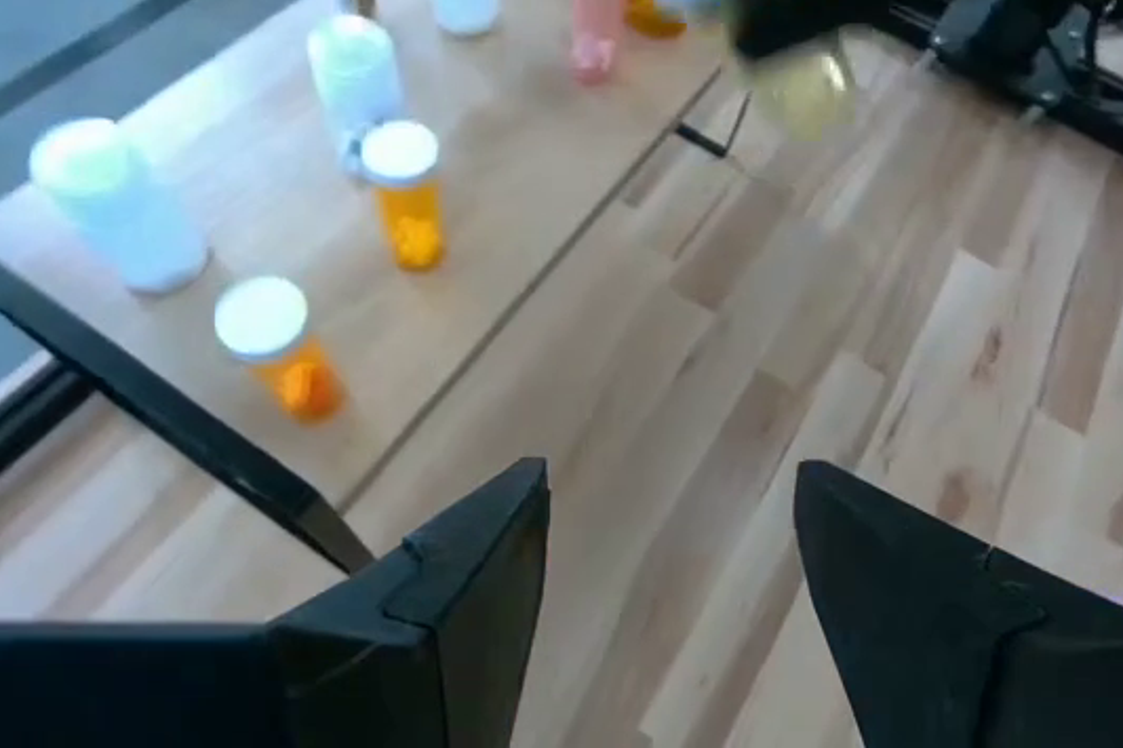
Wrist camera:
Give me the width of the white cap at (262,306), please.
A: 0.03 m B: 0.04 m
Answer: A
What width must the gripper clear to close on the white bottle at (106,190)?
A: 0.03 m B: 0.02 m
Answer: A
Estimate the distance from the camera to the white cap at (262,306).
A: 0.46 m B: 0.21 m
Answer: B
